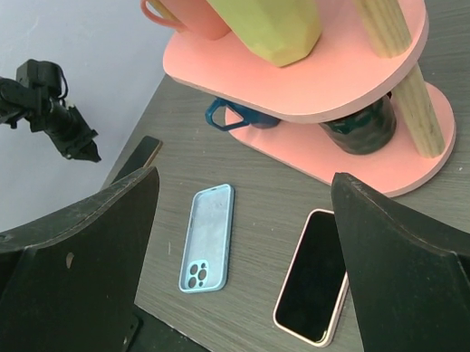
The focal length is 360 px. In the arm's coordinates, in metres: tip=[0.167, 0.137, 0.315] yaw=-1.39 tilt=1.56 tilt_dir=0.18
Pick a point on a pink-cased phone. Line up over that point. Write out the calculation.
Pink-cased phone: at (340, 301)
Where the gripper would land: (421, 321)
Error right in the image ~ -0.076 m
Error up in the image ~ 0.028 m
Image right, in the arm's axes = (cos(yaw), sin(yaw)) = (cos(-1.39), sin(-1.39)) = (0.180, -0.984)
Image up, in the arm's axes = (-sin(yaw), cos(yaw)) = (0.984, 0.180)
Move = error right * image right + error up * image up = -0.076 * (0.180, -0.984) + 0.028 * (0.984, 0.180) = (0.014, 0.080) m
Target = tip + move = (0.167, 0.137) + (0.014, 0.080) = (0.181, 0.217) m
Length of the move = sqrt(0.014**2 + 0.080**2) = 0.081 m
Lined up already (within 0.02 m)? 0.081 >= 0.02, so no
